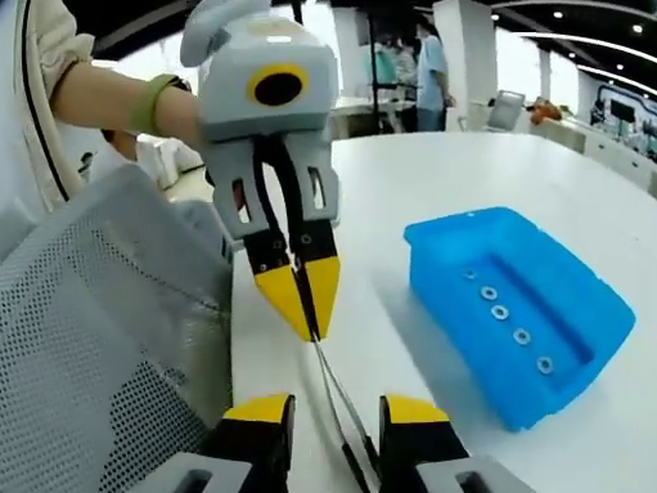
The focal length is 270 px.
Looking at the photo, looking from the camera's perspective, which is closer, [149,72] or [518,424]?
[518,424]

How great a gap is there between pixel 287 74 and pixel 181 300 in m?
0.195

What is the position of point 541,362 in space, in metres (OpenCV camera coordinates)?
(0.152, 0.080, 0.135)

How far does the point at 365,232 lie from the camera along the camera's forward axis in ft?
1.003

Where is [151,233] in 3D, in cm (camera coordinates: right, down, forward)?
(-15.9, -1.4, 20.6)

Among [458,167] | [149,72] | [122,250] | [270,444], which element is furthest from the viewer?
[149,72]

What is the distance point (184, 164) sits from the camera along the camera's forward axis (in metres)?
3.820

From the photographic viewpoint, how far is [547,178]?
422 millimetres

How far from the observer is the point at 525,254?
19.8cm

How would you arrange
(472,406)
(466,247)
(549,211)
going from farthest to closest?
1. (549,211)
2. (466,247)
3. (472,406)

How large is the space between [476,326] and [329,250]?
0.319 feet

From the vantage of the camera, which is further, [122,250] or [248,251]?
[122,250]

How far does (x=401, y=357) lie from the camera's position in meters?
0.169

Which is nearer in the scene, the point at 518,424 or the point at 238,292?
the point at 518,424

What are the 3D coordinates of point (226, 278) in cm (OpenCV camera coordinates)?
(-10.9, 3.3, 27.5)

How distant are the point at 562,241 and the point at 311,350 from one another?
32.5 cm

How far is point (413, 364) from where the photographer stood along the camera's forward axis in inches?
6.42

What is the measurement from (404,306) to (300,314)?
0.099 metres

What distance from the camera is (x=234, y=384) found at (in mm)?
163

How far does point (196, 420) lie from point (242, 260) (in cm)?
17.8

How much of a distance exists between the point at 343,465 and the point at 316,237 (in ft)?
0.432

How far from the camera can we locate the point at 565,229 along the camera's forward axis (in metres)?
0.267

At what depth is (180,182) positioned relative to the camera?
352.4 cm
